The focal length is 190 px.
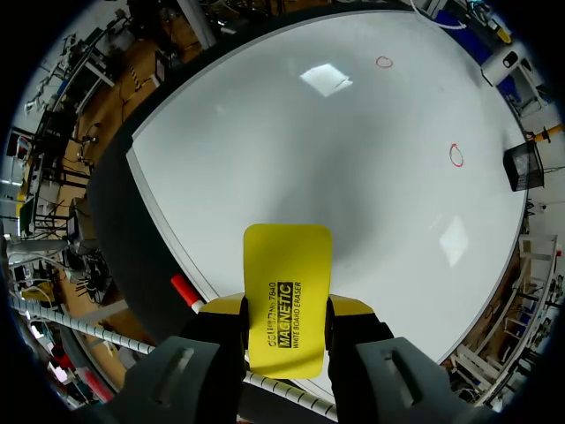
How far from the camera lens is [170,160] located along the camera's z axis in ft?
0.592

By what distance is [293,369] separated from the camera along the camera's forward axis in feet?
0.277

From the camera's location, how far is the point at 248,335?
0.276 feet

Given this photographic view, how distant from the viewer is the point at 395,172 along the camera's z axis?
0.553 ft

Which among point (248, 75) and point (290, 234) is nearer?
point (290, 234)

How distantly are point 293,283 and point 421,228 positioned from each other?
6.37 inches

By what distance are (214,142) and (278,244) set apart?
14.5 centimetres

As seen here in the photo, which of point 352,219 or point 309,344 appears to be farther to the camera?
point 352,219

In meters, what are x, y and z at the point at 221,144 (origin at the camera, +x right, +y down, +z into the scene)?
(-0.070, -0.076, 0.178)

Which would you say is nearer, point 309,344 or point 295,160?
point 309,344

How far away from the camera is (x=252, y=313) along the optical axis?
0.088 meters

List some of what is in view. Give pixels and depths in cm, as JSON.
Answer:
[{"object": "marker", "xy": [187, 289], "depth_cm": 17.1}, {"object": "whiteboard", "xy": [309, 149], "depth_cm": 17.3}, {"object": "eraser", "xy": [287, 296], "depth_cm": 9.0}]

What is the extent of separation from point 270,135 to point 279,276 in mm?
141

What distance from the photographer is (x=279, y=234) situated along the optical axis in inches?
3.73

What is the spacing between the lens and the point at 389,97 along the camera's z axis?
17.3 cm

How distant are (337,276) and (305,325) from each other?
88 millimetres

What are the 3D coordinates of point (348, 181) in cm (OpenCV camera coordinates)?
(5.9, -3.3, 17.0)

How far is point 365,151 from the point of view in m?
0.171
